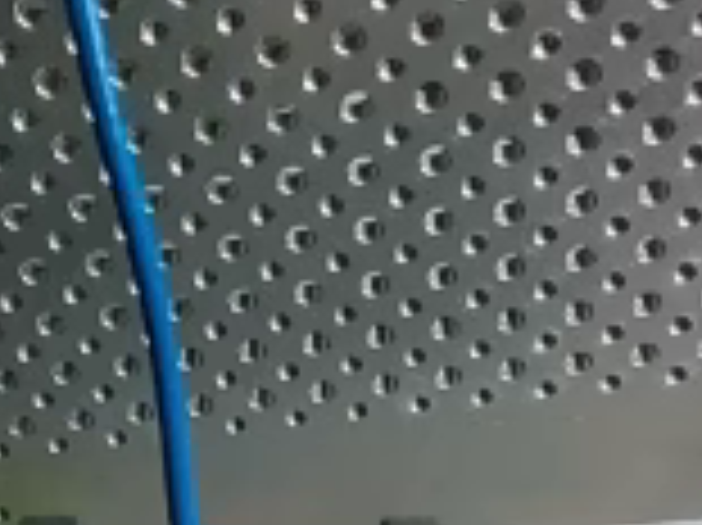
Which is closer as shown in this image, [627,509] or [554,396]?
[554,396]

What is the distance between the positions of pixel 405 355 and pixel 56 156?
0.412ft

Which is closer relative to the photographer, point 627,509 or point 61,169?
point 61,169

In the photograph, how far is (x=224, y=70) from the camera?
368mm

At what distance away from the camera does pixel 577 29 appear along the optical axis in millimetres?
369

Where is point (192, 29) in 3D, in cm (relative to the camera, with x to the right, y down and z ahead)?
(-4.1, -6.0, 36.0)

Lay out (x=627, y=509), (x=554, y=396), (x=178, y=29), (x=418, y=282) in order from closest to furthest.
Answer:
(x=178, y=29) → (x=418, y=282) → (x=554, y=396) → (x=627, y=509)

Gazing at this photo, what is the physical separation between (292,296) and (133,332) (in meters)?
0.051

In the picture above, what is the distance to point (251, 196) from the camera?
0.391 m

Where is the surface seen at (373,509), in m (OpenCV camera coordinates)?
(0.008, 0.085, 0.469)

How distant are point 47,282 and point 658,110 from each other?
18.0 cm

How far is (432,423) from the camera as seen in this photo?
44.6cm

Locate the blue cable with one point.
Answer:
[138,214]

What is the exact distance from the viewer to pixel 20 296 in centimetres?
40.5

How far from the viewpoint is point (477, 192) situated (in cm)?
39.8

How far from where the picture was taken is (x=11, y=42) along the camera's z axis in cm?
35.8

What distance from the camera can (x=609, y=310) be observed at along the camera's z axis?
422 millimetres

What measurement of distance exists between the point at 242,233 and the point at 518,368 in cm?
10.3
